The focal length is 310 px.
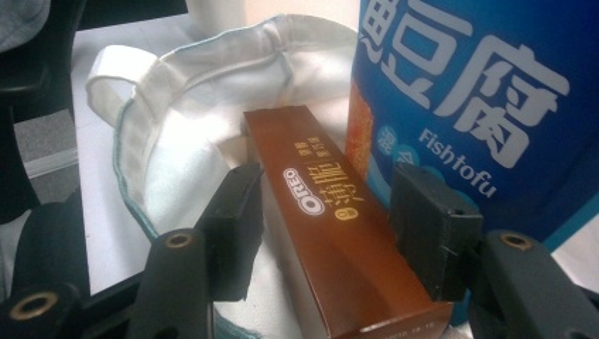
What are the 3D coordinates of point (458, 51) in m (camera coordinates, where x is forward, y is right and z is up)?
(0.112, 0.059, 0.044)

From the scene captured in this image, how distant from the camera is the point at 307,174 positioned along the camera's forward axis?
17.8cm

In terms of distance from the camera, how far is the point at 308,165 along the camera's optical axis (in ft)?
0.605

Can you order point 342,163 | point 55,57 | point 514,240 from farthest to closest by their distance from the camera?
point 55,57
point 342,163
point 514,240

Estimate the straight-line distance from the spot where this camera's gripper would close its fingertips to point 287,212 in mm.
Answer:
50

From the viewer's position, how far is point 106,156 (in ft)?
0.969

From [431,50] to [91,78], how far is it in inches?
6.84

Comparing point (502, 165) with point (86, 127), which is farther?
point (86, 127)

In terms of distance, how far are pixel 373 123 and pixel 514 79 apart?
0.234ft

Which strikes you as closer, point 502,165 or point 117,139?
point 502,165

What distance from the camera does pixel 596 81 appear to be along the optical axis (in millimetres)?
77

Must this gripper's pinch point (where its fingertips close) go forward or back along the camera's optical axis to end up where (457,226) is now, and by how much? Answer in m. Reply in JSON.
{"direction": "back", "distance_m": 0.042}

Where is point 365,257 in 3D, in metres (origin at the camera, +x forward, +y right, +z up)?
(0.139, 0.031, -0.040)

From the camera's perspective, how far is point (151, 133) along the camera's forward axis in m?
0.171

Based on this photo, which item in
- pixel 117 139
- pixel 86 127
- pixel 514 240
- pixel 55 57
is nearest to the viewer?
pixel 514 240

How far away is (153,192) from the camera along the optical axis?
161 millimetres

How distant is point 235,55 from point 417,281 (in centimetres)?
17.0

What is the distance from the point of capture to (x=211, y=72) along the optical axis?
19.7cm

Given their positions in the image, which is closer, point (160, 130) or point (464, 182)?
point (464, 182)

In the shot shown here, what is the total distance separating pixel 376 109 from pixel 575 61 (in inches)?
3.32

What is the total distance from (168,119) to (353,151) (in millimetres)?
112

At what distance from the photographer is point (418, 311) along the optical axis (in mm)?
122

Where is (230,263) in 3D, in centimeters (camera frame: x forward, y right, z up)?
(7.4, -1.6, -2.3)

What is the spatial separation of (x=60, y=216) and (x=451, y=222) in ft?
1.396

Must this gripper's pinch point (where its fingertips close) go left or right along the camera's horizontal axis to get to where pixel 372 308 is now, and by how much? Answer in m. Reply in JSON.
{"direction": "right", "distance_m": 0.021}

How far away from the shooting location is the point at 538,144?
0.093 m

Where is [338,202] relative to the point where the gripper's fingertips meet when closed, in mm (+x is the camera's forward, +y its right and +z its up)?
(49, 12, -9)
